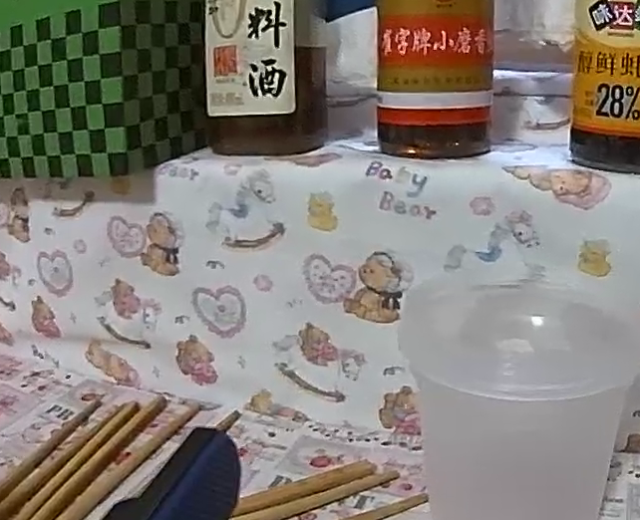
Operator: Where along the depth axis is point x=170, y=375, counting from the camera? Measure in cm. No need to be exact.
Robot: 38 centimeters
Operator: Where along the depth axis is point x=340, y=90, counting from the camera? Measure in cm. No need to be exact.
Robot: 36 centimeters
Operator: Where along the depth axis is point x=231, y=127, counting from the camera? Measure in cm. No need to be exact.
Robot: 34 centimeters
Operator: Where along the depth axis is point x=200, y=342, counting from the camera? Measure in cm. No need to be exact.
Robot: 36 centimeters
